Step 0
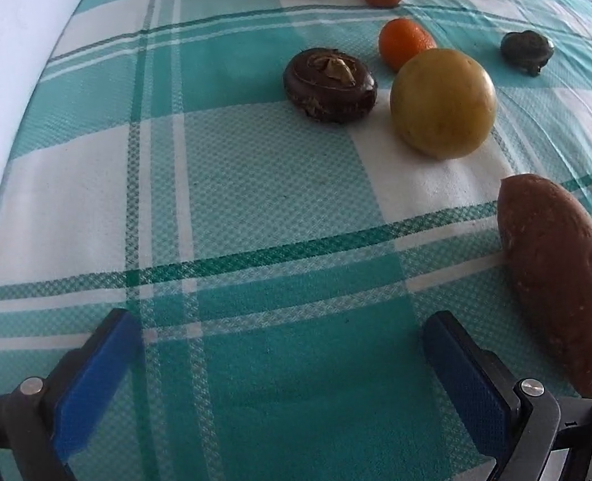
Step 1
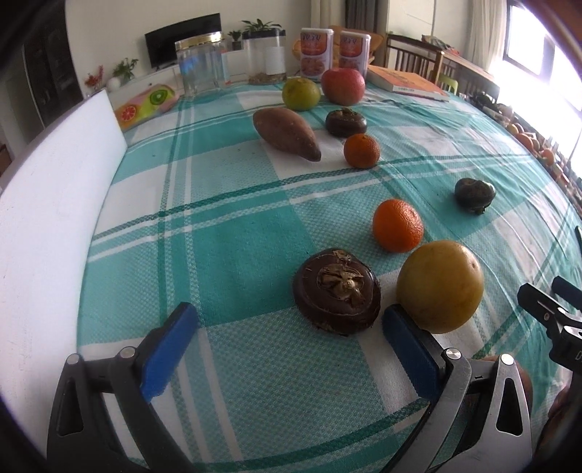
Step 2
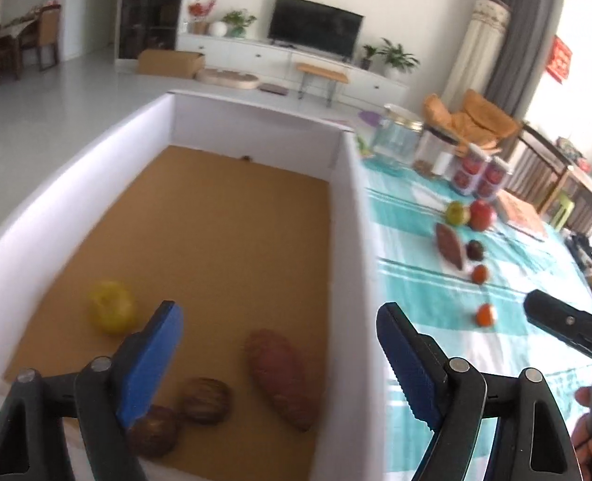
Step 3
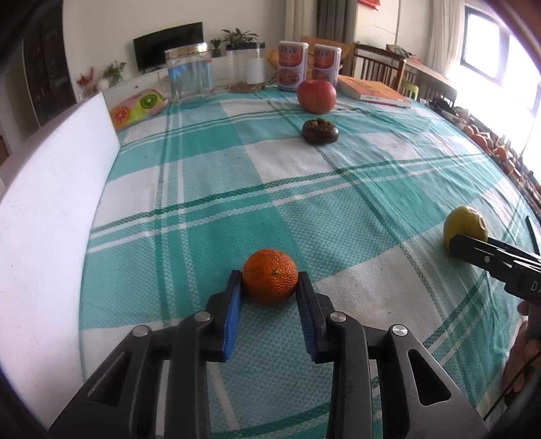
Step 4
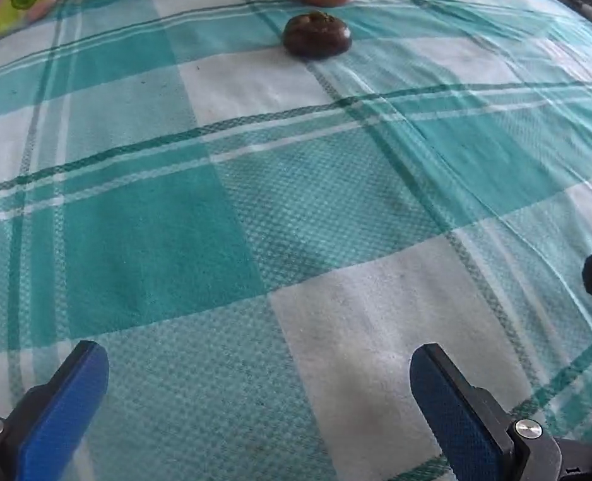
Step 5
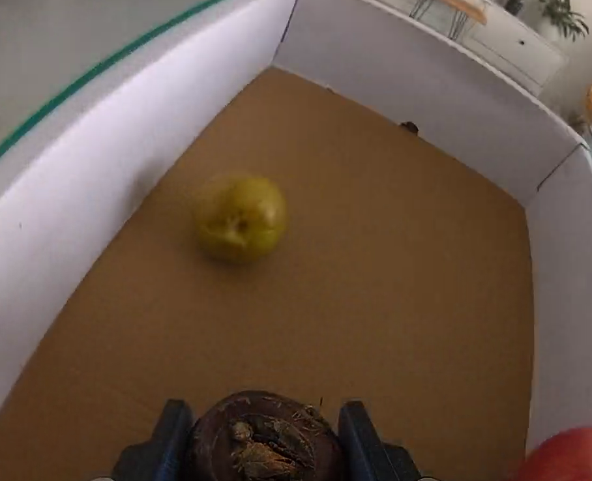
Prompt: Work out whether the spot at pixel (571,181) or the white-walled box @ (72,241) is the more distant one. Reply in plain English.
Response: The spot at pixel (571,181), I'd say.

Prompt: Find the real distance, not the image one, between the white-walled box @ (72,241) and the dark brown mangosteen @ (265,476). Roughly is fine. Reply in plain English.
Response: Best guess: 0.13 m.

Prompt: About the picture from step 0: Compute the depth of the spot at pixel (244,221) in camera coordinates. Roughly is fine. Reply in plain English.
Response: It's roughly 0.13 m from the lens.

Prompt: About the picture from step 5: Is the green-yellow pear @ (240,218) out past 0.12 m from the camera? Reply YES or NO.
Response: YES

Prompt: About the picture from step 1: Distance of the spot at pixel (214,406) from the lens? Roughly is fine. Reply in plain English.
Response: It's roughly 0.08 m from the lens.

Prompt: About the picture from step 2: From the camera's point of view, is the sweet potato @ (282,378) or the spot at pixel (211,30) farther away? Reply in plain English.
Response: That's the spot at pixel (211,30).

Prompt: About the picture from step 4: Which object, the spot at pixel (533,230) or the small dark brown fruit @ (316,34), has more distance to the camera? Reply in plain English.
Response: The small dark brown fruit @ (316,34), I'd say.

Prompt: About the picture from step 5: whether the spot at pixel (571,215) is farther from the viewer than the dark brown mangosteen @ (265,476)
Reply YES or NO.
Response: YES

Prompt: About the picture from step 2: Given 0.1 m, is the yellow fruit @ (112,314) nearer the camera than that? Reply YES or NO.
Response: NO

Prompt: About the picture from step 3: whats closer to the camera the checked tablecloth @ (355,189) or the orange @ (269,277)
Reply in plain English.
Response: Closer: the orange

